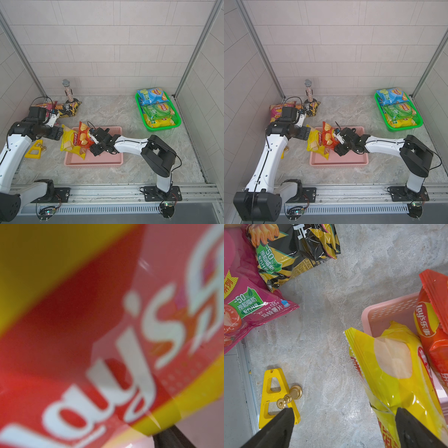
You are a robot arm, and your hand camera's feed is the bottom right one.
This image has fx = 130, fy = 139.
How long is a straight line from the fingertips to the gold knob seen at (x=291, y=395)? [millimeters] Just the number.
222

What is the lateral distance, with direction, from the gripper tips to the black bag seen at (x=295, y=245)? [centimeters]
9.2 left

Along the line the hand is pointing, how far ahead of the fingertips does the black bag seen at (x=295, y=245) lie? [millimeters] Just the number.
222

